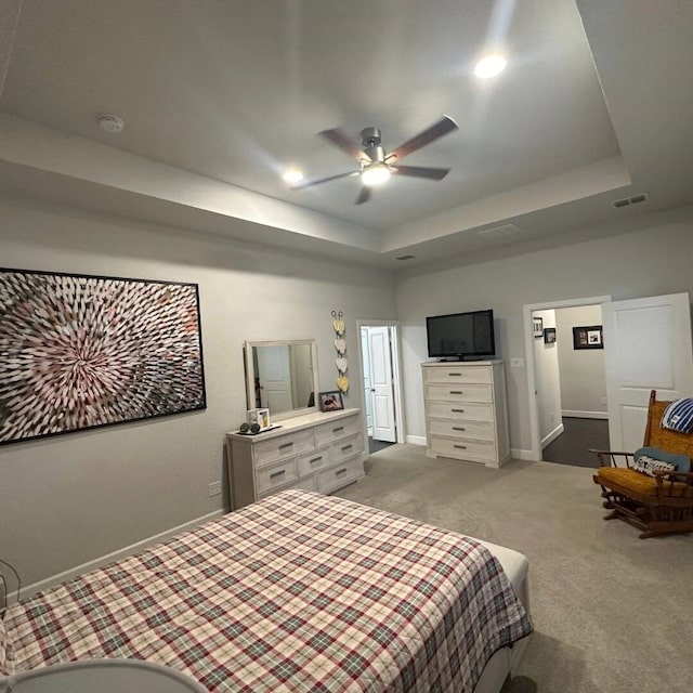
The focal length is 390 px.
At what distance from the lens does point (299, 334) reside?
4484 millimetres

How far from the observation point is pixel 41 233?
269 centimetres

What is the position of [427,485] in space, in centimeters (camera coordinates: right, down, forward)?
(87, 150, 418)

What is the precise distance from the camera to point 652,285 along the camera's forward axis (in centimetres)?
400

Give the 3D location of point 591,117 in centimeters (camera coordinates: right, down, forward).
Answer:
(162, -151, 256)

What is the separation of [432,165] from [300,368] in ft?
8.18

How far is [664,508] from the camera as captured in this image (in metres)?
2.85

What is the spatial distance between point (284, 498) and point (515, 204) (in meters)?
3.39

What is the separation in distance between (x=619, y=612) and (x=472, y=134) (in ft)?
10.0

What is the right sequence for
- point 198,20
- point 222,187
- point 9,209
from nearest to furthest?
point 198,20, point 9,209, point 222,187

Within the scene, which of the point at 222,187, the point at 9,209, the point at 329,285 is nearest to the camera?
the point at 9,209

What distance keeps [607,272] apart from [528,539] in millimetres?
3015

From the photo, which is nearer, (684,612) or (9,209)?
(684,612)

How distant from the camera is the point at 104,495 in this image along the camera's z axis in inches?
114

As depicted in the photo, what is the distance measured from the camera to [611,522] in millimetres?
3104

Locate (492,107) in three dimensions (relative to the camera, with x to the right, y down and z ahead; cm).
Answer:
(90, -148, 241)

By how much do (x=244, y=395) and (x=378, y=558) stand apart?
2563 mm

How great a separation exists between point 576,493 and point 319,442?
255 centimetres

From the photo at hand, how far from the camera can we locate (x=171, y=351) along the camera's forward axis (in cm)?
328

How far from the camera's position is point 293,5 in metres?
1.61

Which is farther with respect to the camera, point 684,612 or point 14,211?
point 14,211

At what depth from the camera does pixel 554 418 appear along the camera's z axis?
235 inches
